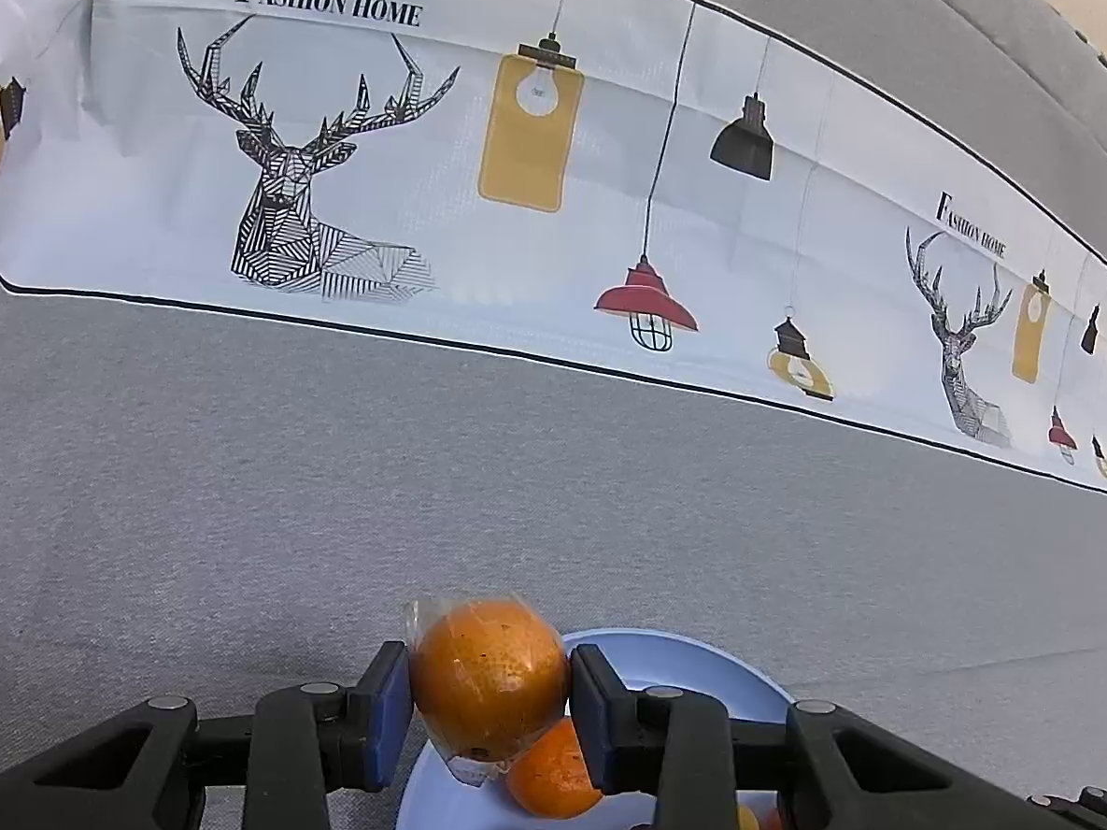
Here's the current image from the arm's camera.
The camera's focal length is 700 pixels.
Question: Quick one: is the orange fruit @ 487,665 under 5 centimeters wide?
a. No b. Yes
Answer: b

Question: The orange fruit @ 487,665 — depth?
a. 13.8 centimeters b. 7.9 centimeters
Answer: a

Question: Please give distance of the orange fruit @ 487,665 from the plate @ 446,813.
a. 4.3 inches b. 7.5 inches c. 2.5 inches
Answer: a

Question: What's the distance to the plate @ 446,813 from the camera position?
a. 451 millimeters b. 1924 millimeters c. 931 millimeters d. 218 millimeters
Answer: d

